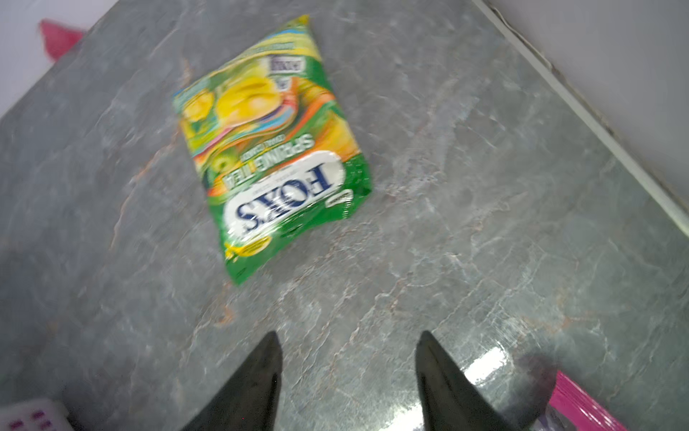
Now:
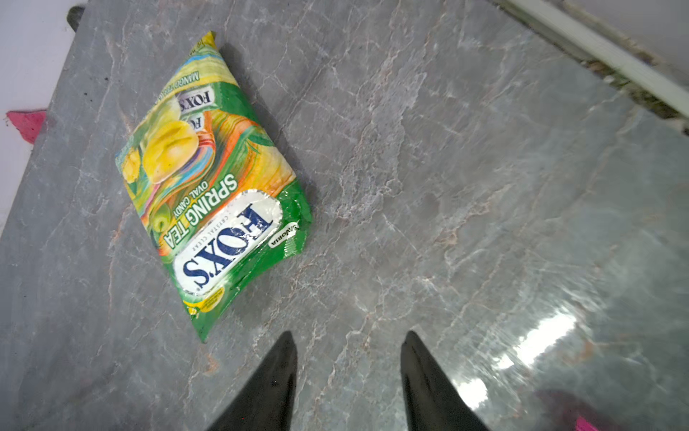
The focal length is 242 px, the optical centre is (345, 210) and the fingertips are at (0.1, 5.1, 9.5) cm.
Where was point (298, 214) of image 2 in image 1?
[356, 183]
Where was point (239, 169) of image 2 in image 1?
[317, 132]
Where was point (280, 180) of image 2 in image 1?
[350, 150]
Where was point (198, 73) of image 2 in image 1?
[293, 43]
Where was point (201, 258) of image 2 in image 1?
[259, 203]
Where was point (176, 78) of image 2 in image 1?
[270, 42]
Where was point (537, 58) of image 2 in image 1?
[555, 108]
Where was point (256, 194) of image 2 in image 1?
[329, 155]
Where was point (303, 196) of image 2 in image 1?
[366, 168]
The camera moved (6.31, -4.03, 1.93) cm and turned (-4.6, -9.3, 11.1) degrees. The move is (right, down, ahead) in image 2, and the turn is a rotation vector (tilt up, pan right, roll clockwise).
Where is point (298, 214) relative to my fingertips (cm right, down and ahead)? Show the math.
Same point in image 1: (356, 183)
Lens distortion: small
With the camera's turn undone = (356, 183) rotated by (4.6, 9.3, -11.1) degrees = (389, 157)
Parallax in x = 389 - 298 = 91 px
Pixels from centre = 389 - 345 = 44 px
Depth = (focal length * move right - pixels from centre * move ahead) / parallax = (242 * 6.31 - 44 * 1.93) / 91 = (1527.02 - 84.92) / 91 = 1442.1 / 91 = 15.8 cm
Right of the camera = (x - centre x) * depth / focal length = (298 - 345) * 15.8 / 242 = -3.1 cm
Down from the camera = (y - centre y) * depth / focal length = (214 - 210) * 15.8 / 242 = 0.3 cm
From the fingertips = (right, down, depth) - fingertips = (-3.1, 0.3, 15.8) - (0.1, 5.1, 9.5) = (-3.2, -4.8, 6.3) cm
Between the fingers? no
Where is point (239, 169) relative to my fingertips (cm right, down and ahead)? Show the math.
Same point in image 1: (317, 132)
Lens distortion: small
With the camera's turn undone = (317, 132) rotated by (4.6, 9.3, -11.1) degrees = (339, 114)
Parallax in x = 339 - 239 = 100 px
Pixels from centre = 339 - 345 = -6 px
Depth = (focal length * move right - pixels from centre * move ahead) / parallax = (242 * 6.31 - (-6) * 1.93) / 100 = (1527.02 - (-11.58)) / 100 = 1538.6 / 100 = 15.4 cm
Right of the camera ~ -6.7 cm
Down from the camera ~ -2.4 cm
From the fingertips = (right, down, depth) - fingertips = (-6.7, -2.4, 15.4) - (0.1, 5.1, 9.5) = (-6.8, -7.5, 5.9) cm
Between the fingers? no
